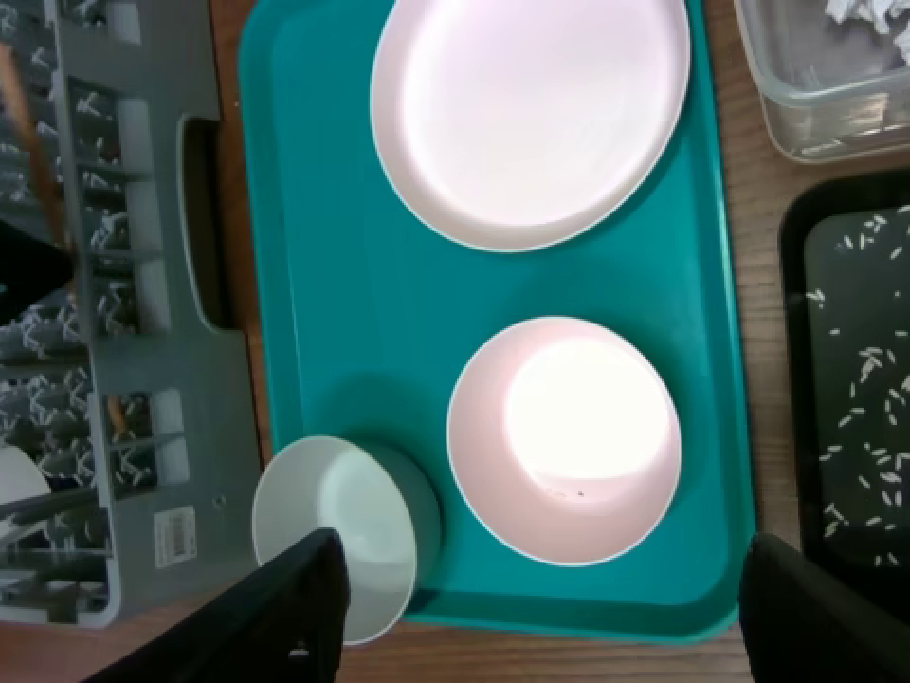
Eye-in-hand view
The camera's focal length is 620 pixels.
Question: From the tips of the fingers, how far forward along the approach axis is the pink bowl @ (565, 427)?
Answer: 0.214 m

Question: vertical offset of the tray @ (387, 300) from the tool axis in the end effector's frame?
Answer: 0.068 m down

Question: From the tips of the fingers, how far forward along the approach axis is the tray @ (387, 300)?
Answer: 0.291 m

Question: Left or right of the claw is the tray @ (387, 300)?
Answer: left

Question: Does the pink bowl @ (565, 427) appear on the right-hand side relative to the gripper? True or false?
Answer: true

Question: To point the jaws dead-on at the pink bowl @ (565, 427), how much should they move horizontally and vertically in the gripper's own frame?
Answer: 0.012 m to the right / 0.112 m down

